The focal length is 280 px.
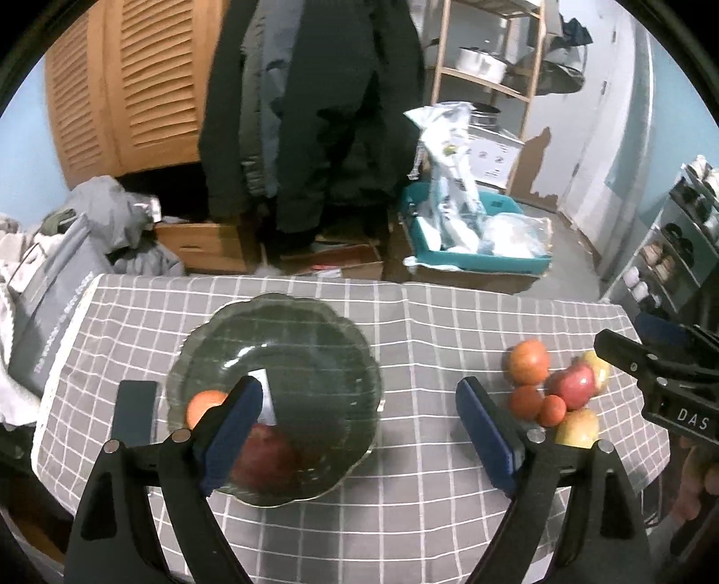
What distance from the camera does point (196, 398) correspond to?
0.245 m

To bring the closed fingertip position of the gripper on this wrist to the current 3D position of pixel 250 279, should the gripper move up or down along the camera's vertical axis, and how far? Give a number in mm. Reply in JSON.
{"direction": "up", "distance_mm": 70}

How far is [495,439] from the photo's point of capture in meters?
0.070

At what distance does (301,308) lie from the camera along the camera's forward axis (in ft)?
1.104

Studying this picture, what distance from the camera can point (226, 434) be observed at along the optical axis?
0.241 ft

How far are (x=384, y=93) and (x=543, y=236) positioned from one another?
466 mm

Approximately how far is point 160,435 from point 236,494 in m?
0.152

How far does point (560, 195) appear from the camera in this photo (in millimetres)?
1472

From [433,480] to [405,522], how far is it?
5.5 cm

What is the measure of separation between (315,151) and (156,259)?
0.625 meters

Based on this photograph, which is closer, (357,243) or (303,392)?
(303,392)

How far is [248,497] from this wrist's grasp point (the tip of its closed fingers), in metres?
0.181

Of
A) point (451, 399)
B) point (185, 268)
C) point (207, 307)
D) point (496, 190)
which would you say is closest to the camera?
point (451, 399)

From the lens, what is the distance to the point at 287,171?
1.546 feet

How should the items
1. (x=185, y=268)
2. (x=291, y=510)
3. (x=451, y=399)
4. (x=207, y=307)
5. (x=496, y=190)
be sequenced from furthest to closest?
1. (x=185, y=268)
2. (x=496, y=190)
3. (x=207, y=307)
4. (x=451, y=399)
5. (x=291, y=510)

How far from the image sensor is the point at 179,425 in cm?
23.1

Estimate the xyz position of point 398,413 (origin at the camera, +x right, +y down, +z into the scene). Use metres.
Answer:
(0.045, 0.122, 0.287)

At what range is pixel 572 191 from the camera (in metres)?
1.375

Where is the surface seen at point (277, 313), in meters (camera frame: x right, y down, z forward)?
(-0.105, 0.014, 0.351)

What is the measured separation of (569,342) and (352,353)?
1.309 feet

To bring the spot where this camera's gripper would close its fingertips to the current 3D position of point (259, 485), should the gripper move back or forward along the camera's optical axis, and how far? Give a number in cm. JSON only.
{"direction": "forward", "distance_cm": 6.5}

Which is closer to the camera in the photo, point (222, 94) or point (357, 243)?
point (222, 94)

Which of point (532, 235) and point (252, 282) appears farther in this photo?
point (532, 235)

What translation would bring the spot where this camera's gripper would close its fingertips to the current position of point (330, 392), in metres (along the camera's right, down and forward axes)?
(-0.032, 0.071, 0.183)

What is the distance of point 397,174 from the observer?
0.559 metres

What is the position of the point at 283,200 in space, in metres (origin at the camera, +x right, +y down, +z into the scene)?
(-0.150, -0.207, 0.514)

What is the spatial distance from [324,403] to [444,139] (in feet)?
1.624
